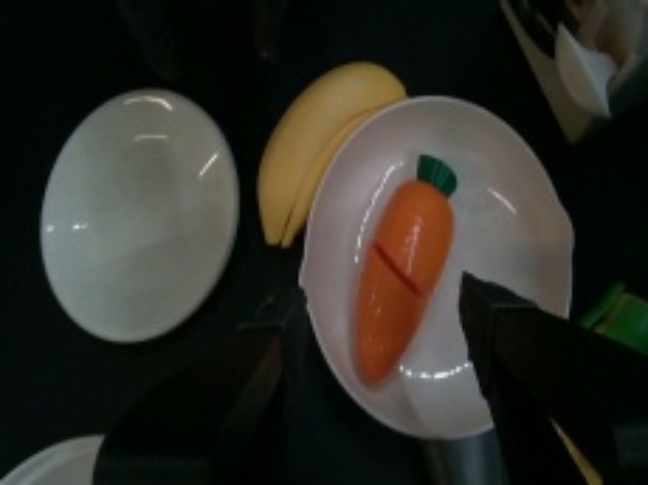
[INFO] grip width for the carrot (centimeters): 3.2
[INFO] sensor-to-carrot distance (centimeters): 19.5
